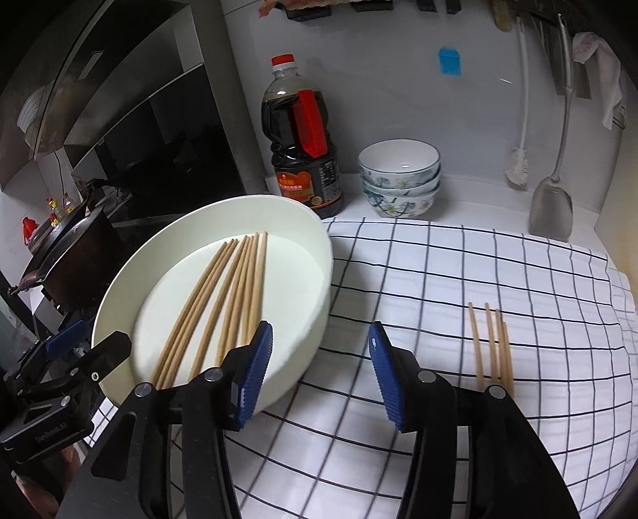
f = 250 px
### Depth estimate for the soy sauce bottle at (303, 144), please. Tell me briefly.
The soy sauce bottle at (303, 144) sits 30.7 cm from the camera.

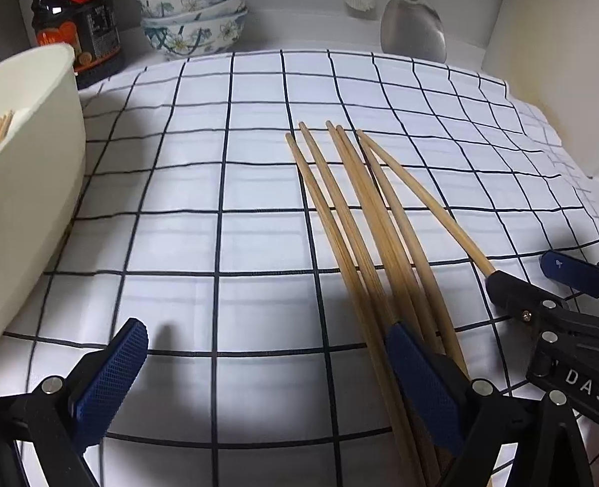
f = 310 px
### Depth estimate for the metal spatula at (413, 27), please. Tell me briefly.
The metal spatula at (413, 27) sits 27.1 cm from the camera.

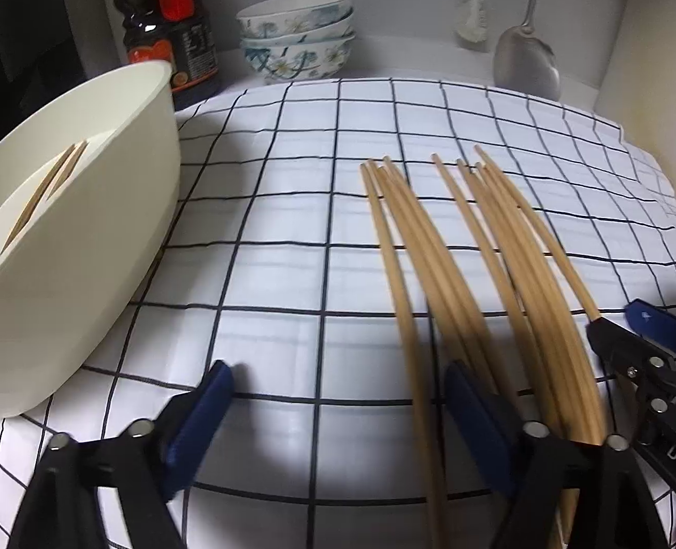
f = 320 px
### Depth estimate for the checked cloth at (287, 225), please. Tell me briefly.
The checked cloth at (287, 225) sits 16.7 cm from the camera.

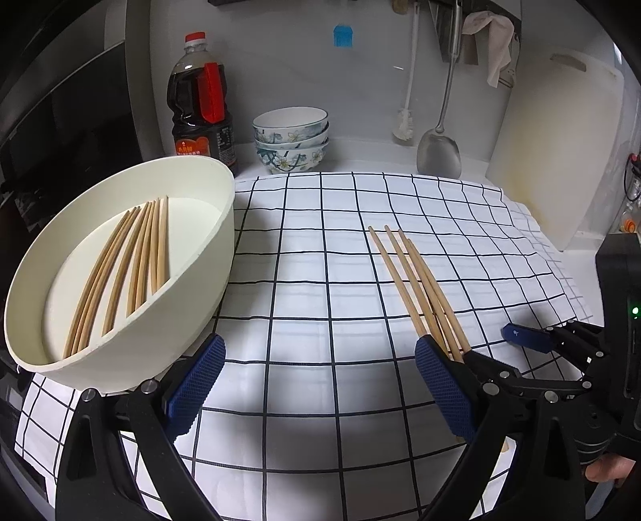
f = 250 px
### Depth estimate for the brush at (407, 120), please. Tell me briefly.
The brush at (407, 120) sits 37.7 cm from the camera.

